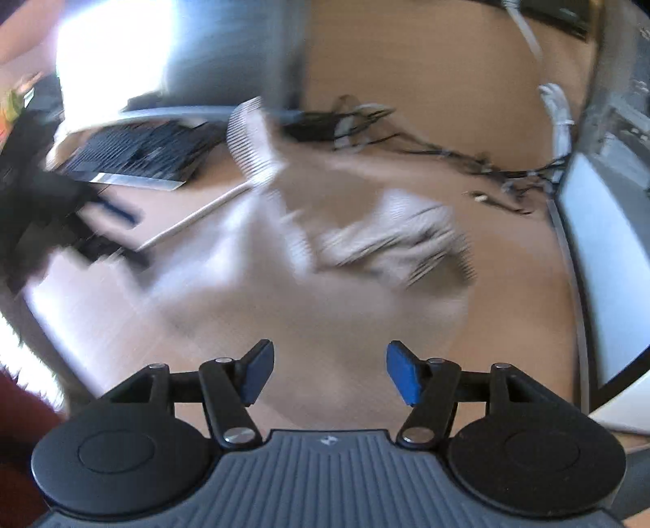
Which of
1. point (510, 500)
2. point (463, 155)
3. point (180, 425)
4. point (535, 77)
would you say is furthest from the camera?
point (463, 155)

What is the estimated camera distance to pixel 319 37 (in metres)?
0.417

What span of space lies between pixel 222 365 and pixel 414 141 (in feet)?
1.732

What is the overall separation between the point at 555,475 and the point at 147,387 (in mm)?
106

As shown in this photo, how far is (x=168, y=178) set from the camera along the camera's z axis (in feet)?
1.285

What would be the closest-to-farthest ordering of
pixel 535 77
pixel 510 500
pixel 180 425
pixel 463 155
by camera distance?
pixel 510 500 → pixel 180 425 → pixel 535 77 → pixel 463 155

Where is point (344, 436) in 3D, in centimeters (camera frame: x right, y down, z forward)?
(0.3, 3.3, 5.8)

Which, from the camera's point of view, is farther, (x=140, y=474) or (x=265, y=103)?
(x=265, y=103)

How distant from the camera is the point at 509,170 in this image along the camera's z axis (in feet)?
1.497

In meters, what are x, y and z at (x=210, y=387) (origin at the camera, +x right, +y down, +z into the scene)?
(-0.034, 0.030, 0.076)

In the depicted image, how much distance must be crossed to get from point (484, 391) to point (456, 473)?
4.7cm

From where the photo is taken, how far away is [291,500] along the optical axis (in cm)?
4.1

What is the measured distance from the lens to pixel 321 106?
512 millimetres

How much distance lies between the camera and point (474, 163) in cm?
46.8

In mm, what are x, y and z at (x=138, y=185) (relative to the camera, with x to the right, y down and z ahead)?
(-310, -152, 399)

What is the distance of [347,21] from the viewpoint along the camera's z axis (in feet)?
1.254

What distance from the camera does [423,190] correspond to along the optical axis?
43.9cm

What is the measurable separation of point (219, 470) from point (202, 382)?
0.124ft

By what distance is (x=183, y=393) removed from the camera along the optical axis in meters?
0.080

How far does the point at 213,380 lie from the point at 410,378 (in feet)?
0.208

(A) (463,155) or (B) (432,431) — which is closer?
(B) (432,431)

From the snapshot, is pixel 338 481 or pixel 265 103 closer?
pixel 338 481
